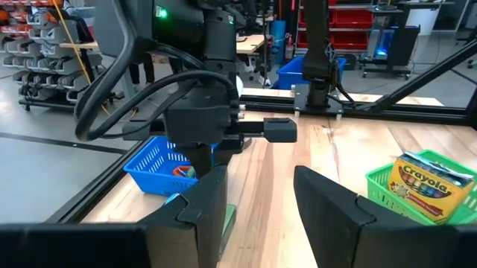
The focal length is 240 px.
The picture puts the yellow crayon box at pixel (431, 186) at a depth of 0.286 m.
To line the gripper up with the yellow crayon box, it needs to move 0.218 m to the right.
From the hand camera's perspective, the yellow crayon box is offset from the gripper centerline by 0.099 m down.
